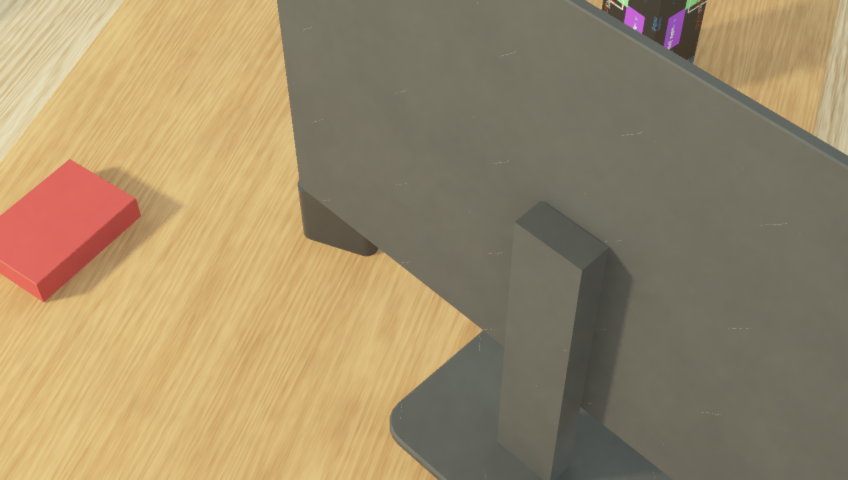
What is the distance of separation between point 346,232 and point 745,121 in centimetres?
53.9

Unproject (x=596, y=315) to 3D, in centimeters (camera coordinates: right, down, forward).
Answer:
(11.4, 5.0, 81.4)

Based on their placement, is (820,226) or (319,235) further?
(319,235)

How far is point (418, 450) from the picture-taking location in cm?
97.4

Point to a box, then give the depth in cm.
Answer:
(61, 228), 110.0 cm

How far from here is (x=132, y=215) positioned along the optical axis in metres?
1.13

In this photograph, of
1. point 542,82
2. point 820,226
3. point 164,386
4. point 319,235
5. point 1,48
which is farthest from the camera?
point 1,48

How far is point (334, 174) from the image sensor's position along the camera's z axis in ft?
3.22

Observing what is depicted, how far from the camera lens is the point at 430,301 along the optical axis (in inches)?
42.48

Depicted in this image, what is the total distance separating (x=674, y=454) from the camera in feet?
2.77

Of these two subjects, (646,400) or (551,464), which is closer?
(646,400)

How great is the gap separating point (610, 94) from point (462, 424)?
39.5cm

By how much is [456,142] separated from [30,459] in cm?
44.4

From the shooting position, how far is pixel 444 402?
1002mm

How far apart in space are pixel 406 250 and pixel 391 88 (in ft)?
0.55

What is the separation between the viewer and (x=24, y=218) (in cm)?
110.7

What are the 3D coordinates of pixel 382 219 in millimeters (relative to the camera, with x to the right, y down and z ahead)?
(-32, -16, 964)

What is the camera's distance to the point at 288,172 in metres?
1.18
